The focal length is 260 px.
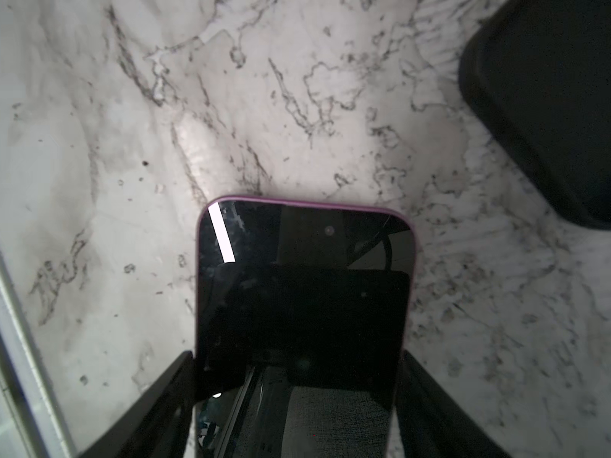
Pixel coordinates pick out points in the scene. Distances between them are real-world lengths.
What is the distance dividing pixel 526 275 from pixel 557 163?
36 millimetres

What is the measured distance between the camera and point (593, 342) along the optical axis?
0.318 ft

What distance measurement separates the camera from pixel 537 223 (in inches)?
3.55

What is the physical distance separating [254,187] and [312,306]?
44 millimetres

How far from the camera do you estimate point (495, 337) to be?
0.097m

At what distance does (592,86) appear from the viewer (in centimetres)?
8.2

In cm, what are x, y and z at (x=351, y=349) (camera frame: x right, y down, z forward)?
(1.6, 3.9, 9.1)

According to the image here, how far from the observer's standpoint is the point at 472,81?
0.076 m

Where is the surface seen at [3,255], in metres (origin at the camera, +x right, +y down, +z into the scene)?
(-0.117, 0.010, 0.095)

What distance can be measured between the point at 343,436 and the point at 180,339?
0.230ft

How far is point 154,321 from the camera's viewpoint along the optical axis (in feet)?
0.322

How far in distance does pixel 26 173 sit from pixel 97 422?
98 millimetres

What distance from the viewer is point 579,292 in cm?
9.4

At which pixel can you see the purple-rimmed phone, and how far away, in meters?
[305, 258], 0.086 meters

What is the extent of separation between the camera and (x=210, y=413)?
95 mm
